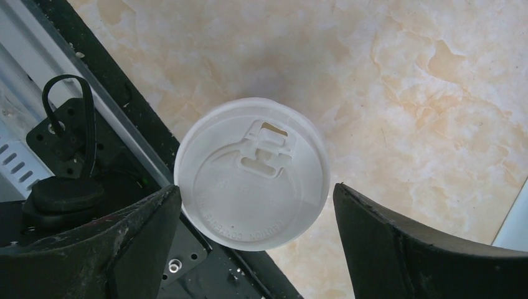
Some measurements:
(1) Looking at the image, how far left or right of the fingertips is the white lid (inches)?
Solution: 0.1 inches to the left
